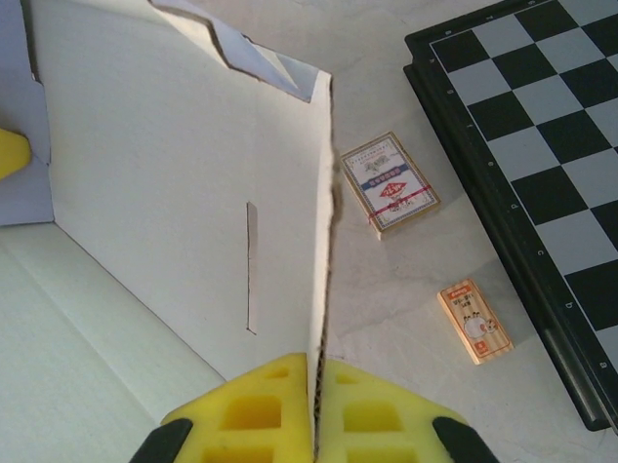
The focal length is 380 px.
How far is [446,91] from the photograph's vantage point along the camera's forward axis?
34.1 cm

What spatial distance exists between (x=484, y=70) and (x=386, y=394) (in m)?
0.349

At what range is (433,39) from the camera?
14.31 inches

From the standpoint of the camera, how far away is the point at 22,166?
213 millimetres

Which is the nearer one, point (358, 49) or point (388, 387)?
point (388, 387)

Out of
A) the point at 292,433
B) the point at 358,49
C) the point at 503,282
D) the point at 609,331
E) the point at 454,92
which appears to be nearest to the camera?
the point at 292,433

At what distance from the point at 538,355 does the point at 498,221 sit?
0.104m

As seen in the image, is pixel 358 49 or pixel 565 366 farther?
pixel 358 49

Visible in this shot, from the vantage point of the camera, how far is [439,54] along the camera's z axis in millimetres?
356

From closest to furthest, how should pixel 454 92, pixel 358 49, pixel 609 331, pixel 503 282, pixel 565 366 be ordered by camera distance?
pixel 609 331, pixel 565 366, pixel 503 282, pixel 454 92, pixel 358 49

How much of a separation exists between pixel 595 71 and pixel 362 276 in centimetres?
25.7

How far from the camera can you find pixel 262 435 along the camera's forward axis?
6.0cm

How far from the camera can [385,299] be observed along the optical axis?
1.060 feet

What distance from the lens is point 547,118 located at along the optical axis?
311 mm

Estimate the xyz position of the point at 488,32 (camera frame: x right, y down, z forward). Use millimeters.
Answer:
(166, -184, 354)

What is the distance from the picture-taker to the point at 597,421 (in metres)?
0.259

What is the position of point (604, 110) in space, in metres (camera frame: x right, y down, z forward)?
(0.234, -0.096, 0.304)

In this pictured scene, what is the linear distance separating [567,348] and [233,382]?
26.7 centimetres

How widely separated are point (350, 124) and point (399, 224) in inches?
5.12

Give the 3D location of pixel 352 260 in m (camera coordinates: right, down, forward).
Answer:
(0.039, 0.026, 0.342)

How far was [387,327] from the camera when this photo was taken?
0.315 meters

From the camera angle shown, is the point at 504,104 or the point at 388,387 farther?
the point at 504,104

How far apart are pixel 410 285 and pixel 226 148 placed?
0.778 feet
